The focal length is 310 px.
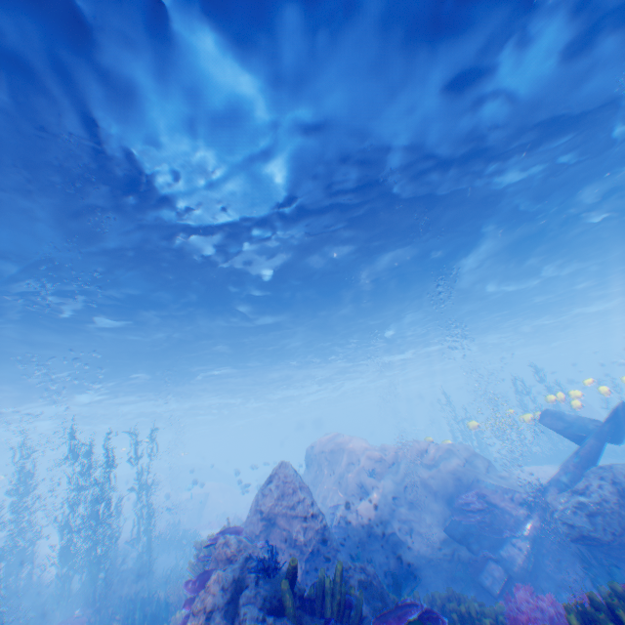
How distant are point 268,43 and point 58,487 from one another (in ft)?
177

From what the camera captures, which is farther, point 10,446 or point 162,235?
point 10,446

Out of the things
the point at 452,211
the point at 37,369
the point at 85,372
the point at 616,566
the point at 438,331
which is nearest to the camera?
the point at 616,566

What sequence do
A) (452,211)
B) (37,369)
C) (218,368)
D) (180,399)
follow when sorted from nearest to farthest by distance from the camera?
(452,211), (37,369), (218,368), (180,399)

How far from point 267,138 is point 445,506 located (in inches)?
614

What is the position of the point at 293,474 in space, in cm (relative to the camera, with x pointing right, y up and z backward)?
(-68, -581, -1123)

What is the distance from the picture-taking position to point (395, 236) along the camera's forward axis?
13844 millimetres

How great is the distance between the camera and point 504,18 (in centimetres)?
687

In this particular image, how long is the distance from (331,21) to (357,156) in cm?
351

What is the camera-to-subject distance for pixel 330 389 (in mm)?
49156

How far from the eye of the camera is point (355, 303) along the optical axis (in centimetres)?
1978

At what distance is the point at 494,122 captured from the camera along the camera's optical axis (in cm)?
933

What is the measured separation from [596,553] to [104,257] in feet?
61.6

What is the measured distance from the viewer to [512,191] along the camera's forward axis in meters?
12.5

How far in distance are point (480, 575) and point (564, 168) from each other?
47.9 feet

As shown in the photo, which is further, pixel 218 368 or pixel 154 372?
pixel 218 368

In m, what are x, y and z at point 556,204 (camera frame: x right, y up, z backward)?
(10.90, 4.83, -13.98)

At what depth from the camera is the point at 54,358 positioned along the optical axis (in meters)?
18.6

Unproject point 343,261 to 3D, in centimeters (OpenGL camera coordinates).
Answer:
(146, 244, -1486)

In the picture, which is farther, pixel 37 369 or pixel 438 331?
pixel 438 331

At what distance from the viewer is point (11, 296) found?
12.4 meters

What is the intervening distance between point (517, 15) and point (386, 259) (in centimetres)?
949

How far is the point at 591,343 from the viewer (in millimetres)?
60000
